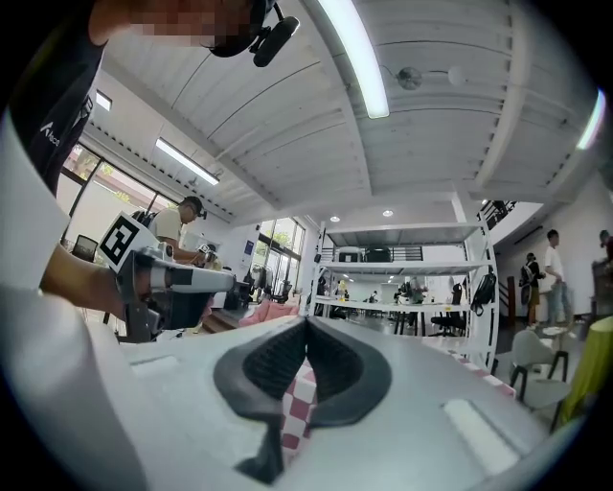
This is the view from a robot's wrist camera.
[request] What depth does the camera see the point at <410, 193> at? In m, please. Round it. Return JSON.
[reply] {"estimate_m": 2.09}
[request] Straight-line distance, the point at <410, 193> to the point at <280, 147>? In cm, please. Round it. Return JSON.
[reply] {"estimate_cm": 228}
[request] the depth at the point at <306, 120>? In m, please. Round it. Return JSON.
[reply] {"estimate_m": 1.49}
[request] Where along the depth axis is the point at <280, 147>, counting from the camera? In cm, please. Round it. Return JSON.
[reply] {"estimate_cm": 194}
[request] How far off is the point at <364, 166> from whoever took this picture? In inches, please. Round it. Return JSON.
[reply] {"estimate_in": 73}
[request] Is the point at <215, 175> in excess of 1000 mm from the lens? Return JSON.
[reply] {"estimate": true}
